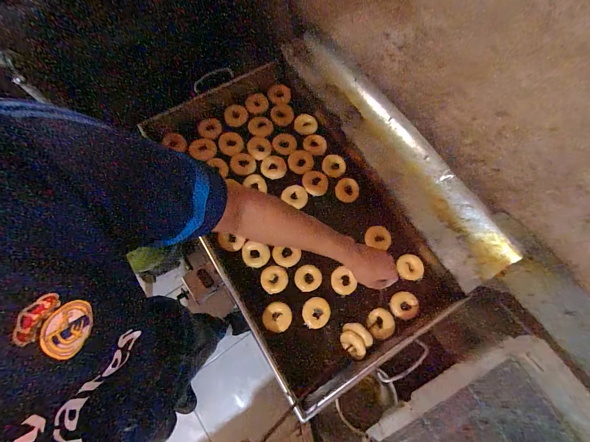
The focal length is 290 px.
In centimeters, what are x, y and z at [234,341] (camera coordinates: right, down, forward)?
(-30.8, 61.8, 146.5)

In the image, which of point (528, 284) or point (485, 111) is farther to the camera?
point (528, 284)

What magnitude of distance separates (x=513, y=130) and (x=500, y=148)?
0.144ft

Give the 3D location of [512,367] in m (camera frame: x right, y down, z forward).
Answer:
(0.528, 0.356, 0.695)

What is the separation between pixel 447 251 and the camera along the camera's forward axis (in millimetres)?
706

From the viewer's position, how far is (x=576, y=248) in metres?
0.55

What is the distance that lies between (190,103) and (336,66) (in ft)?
1.43

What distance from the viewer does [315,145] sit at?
2.818ft

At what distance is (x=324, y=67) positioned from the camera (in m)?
0.80

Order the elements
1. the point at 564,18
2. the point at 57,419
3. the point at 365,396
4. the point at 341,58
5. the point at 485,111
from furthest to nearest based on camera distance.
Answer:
the point at 365,396, the point at 341,58, the point at 485,111, the point at 564,18, the point at 57,419

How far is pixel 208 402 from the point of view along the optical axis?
4.529 ft

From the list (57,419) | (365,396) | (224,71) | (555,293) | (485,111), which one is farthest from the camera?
(365,396)

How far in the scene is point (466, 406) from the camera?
2.287ft

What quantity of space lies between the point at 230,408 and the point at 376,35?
158.5 cm

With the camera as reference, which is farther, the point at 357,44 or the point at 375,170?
the point at 375,170

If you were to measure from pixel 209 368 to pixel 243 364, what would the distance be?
0.17m

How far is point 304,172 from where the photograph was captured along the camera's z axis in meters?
0.85

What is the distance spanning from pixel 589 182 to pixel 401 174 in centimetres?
36.3

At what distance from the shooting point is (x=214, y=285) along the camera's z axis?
34.74 inches

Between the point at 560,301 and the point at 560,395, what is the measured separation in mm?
221

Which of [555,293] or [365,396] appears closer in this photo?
[555,293]

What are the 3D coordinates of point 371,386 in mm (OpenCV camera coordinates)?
(251, 543, 939)

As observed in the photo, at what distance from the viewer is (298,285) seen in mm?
749
